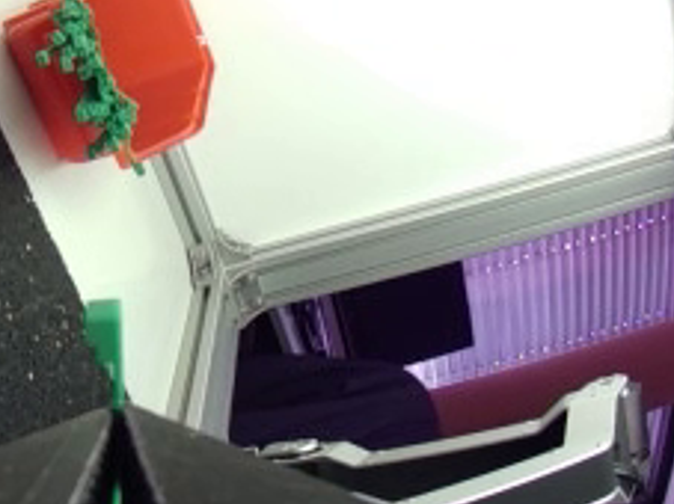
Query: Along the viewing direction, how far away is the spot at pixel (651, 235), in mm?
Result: 3040 mm
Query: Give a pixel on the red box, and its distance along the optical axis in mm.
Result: (141, 42), 649 mm
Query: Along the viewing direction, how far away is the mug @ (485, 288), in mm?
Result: not in view
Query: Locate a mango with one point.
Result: no mango in this image
